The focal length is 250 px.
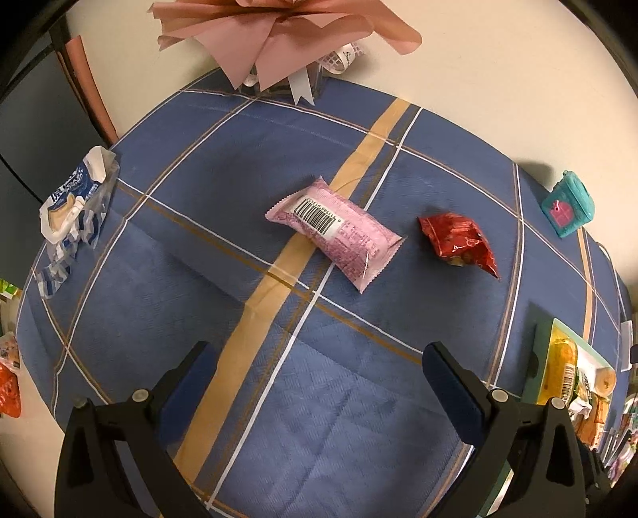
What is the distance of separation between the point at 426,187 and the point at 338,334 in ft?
0.632

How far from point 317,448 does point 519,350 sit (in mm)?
228

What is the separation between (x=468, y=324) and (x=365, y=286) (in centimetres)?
11.1

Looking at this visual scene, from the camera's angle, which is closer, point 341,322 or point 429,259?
point 341,322

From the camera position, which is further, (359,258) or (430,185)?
(430,185)

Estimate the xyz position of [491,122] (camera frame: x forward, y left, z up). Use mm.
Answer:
(276, -292, 255)

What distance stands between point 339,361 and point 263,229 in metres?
0.134

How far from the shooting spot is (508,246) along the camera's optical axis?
9.06 inches

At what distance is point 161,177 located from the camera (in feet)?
0.805

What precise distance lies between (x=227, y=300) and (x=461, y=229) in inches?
8.40

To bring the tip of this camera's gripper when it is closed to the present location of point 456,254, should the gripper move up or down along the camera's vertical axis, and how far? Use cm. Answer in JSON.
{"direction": "up", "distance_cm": 5.1}

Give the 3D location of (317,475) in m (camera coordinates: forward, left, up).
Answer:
(0.147, 0.001, -0.162)

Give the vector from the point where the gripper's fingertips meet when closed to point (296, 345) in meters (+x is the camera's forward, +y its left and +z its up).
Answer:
(0.056, 0.017, -0.021)

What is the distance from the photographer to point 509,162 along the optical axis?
0.974ft

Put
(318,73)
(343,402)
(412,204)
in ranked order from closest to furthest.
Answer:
(343,402) → (412,204) → (318,73)

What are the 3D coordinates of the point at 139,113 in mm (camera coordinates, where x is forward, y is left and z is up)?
(299, 342, 308)

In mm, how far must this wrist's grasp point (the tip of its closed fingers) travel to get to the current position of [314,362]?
62

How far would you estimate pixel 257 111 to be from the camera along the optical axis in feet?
0.966

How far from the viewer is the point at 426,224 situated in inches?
8.69

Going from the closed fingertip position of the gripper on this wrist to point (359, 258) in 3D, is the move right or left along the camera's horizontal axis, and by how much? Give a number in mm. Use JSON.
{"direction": "right", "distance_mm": 32}

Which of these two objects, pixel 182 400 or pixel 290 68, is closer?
pixel 182 400

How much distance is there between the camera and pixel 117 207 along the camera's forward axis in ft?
0.751

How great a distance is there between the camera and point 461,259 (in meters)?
0.208

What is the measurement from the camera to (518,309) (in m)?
0.204

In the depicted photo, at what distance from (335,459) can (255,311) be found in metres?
0.139

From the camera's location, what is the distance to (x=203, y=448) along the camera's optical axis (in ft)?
0.490

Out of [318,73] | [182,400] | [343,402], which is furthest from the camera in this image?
[318,73]
